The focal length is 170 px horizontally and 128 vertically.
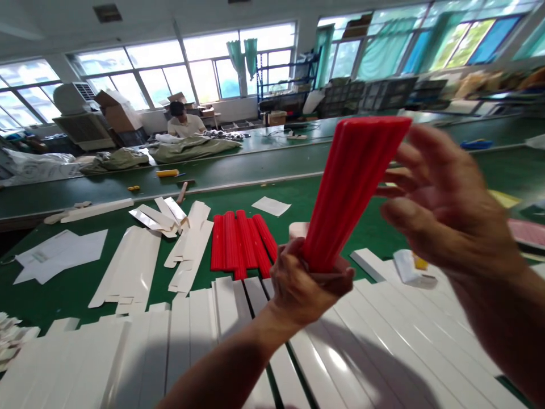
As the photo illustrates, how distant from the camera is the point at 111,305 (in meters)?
0.43

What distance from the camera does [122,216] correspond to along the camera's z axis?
760 mm

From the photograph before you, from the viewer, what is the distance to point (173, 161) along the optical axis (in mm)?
1348

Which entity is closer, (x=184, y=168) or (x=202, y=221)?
(x=202, y=221)

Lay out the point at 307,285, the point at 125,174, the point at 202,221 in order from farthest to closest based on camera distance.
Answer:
the point at 125,174, the point at 202,221, the point at 307,285

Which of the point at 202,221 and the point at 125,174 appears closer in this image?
the point at 202,221

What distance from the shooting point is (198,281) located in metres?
0.53

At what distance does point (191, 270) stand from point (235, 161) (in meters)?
1.24

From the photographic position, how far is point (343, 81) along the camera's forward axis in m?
5.50

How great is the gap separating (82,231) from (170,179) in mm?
648

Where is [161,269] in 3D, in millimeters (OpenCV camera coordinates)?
(-391, 310, 555)

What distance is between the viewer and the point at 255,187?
994 mm

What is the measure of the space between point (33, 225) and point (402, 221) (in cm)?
148.9

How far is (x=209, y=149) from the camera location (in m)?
1.49

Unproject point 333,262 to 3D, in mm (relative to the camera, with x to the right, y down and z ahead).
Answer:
(66, 87, 226)

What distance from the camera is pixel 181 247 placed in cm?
59.4

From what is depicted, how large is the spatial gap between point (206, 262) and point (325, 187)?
593 mm

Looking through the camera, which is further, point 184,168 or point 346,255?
point 184,168

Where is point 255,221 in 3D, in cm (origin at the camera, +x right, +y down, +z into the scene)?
(-7.9, 9.5, 76.3)

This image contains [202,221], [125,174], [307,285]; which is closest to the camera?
[307,285]

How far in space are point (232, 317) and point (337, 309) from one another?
0.835 ft

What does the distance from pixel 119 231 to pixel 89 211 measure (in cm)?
36.2

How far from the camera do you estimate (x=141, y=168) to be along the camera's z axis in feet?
4.48
